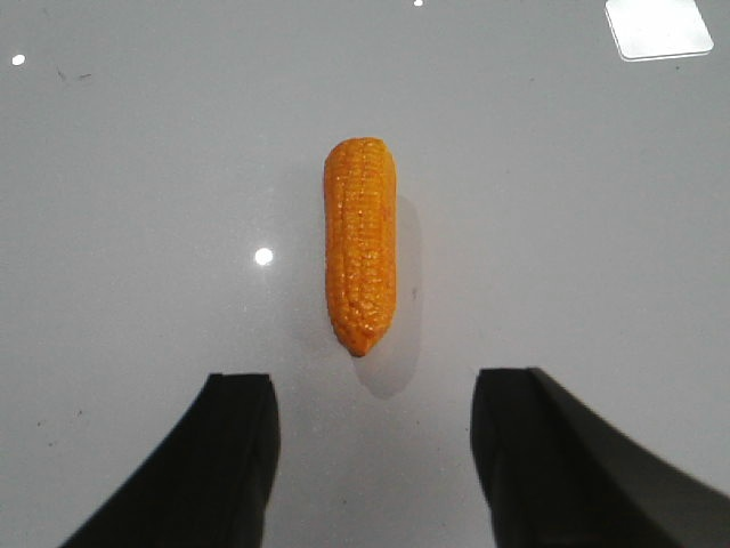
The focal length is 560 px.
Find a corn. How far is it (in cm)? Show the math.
Location: (358, 166)
Endpoints: (359, 138), (359, 355)
Size in the image = 355 - 138 = 217 px
Physical size: about 12.8 cm
Depth = focal length * physical size / size in the image = 560 * 12.8 / 217 = 33.0 cm
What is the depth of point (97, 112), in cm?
43.1
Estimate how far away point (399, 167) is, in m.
0.377
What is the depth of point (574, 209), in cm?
34.8
